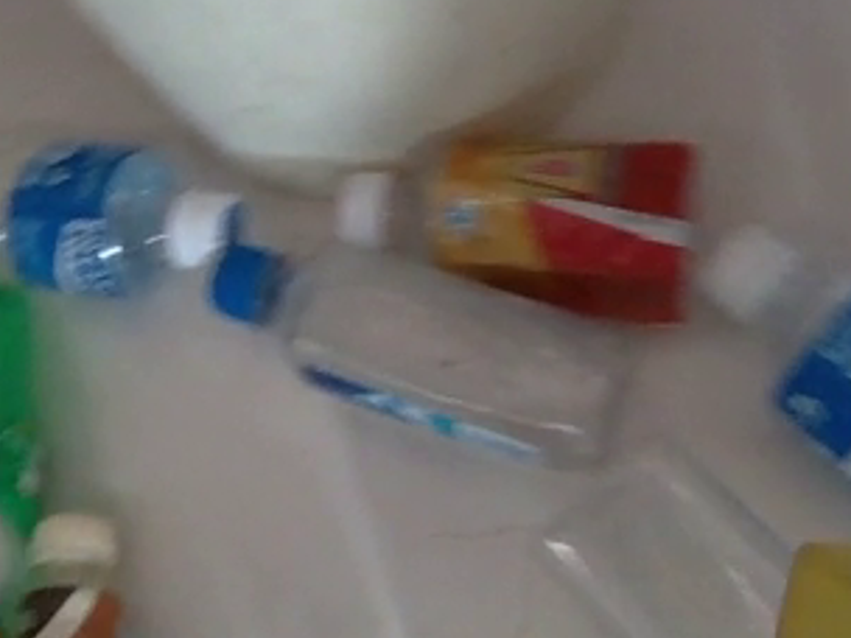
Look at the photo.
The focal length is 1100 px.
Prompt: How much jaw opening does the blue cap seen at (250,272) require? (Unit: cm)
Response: around 2.7 centimetres

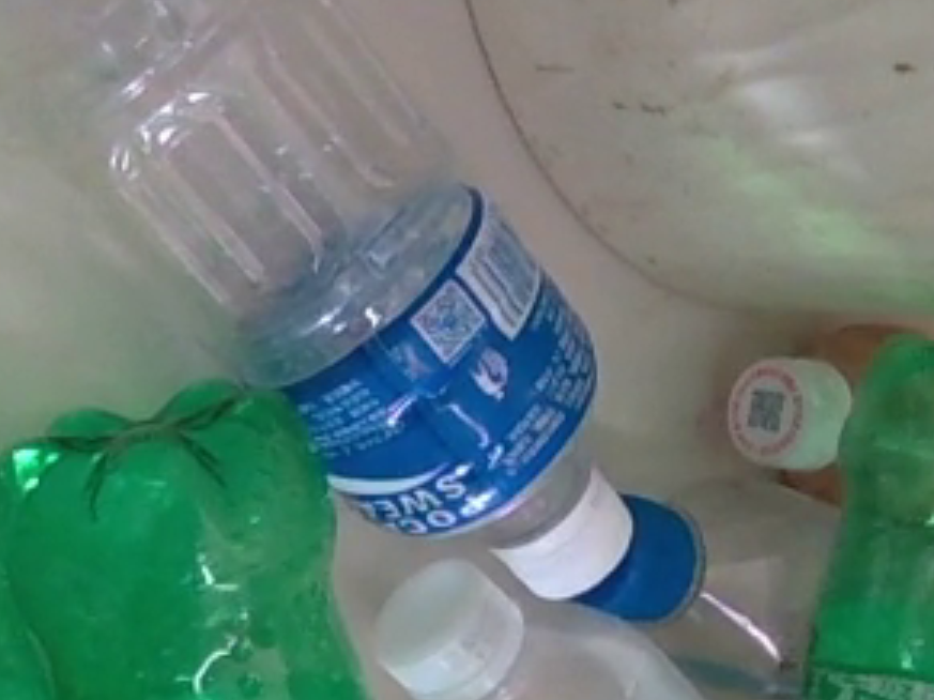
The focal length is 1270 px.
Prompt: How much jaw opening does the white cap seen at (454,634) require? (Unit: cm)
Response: around 2.9 centimetres

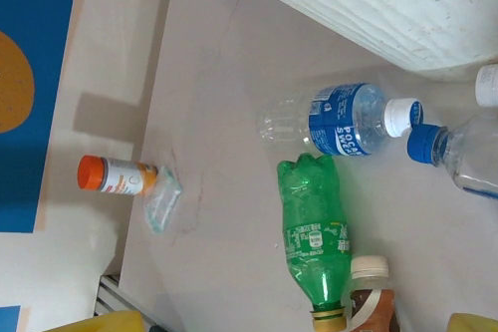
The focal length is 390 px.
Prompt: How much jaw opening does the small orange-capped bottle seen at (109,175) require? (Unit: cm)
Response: around 5.0 centimetres

